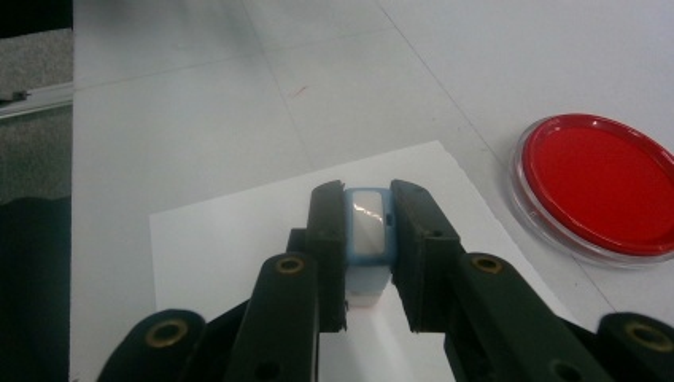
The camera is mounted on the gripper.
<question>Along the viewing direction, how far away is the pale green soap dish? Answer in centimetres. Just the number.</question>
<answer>Not in this picture.</answer>
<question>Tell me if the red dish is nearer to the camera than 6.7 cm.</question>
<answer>No.</answer>
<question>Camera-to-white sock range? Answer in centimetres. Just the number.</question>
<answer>Not in frame.</answer>
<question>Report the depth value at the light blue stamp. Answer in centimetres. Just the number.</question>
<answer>8.0</answer>
